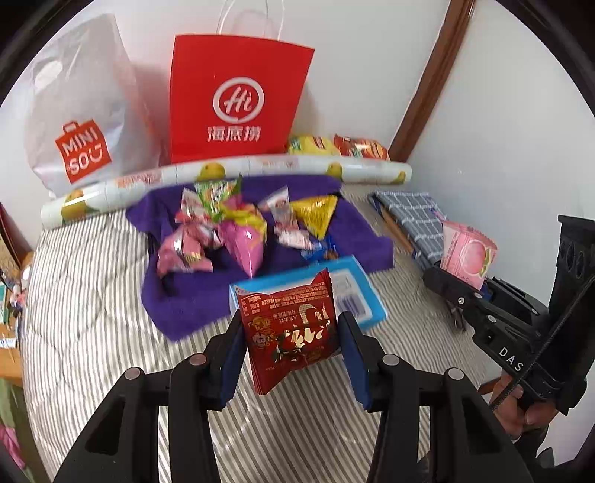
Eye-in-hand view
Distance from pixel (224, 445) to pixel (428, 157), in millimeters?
864 mm.
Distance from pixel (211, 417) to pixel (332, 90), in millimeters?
676 mm.
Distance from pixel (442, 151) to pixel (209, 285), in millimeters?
750 mm.
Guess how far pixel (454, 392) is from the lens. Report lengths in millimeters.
53 mm.
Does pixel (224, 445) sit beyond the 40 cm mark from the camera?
Nope.
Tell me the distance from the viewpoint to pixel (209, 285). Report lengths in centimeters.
27 cm.
